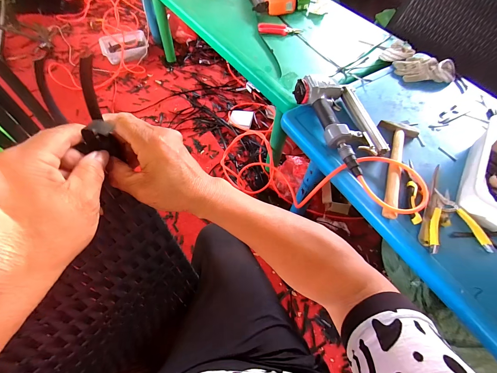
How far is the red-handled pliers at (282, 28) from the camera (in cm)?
82.9
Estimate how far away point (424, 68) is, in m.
0.70
